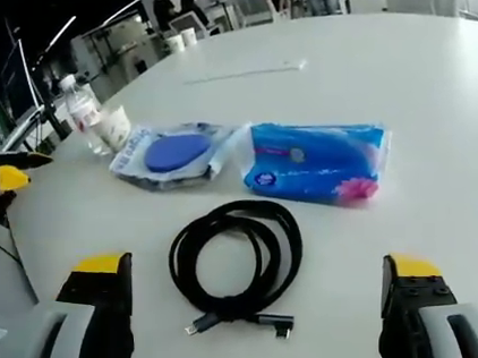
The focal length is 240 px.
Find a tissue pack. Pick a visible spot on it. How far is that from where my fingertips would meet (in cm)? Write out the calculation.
Where the fingertips would meet: at (274, 250), depth: about 12.8 cm
Tissue pack: at (316, 161), depth: about 22.7 cm
Forward = object depth - fingertip depth = 22.7 - 12.8 = 9.9 cm
Right of the fingertips: about 4.9 cm
Down from the fingertips: about -4.7 cm
Distance = sqrt(forward^2 + right^2 + down^2) = sqrt(9.9^2 + 4.9^2 + (-4.7)^2) = 12.0 cm
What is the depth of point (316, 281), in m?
0.15
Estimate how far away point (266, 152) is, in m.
0.25
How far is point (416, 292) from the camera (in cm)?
6.2
